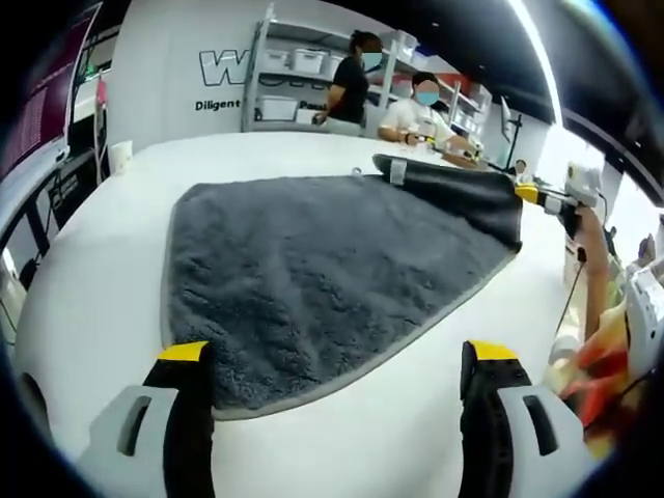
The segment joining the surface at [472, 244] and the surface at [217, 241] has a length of 0.334 metres.
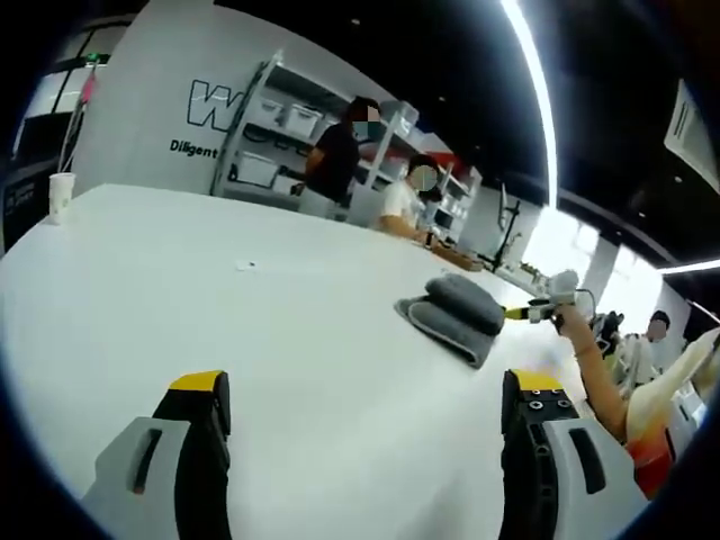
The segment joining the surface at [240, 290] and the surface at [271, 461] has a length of 0.211 metres.
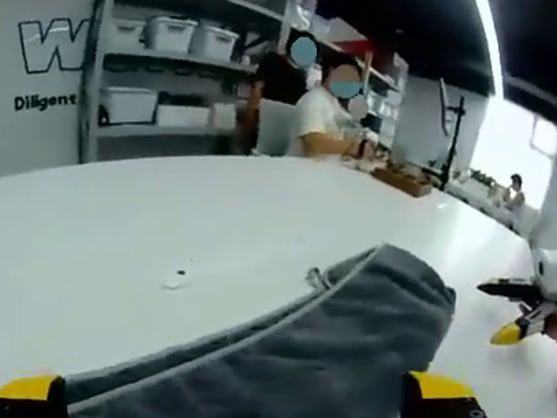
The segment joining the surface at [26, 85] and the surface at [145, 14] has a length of 1.125 metres.
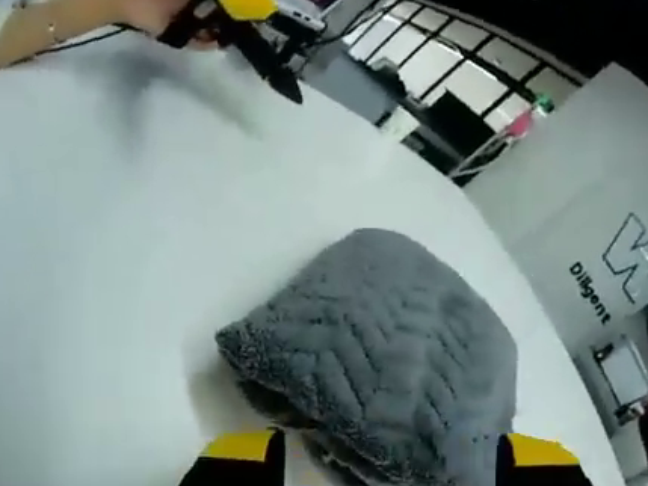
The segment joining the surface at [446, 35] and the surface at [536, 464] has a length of 5.521 metres.
